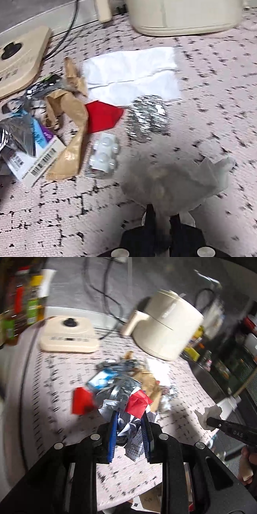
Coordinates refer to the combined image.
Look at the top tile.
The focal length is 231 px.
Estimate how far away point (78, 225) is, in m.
0.202
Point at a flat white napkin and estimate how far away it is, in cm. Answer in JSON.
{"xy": [137, 74], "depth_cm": 26.9}
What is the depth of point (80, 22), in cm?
46.2
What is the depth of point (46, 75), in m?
0.351
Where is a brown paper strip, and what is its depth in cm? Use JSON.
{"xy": [75, 151], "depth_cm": 21.9}
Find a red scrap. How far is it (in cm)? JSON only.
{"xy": [103, 116], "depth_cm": 25.0}
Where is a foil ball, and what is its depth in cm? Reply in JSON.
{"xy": [148, 119], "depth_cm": 22.5}
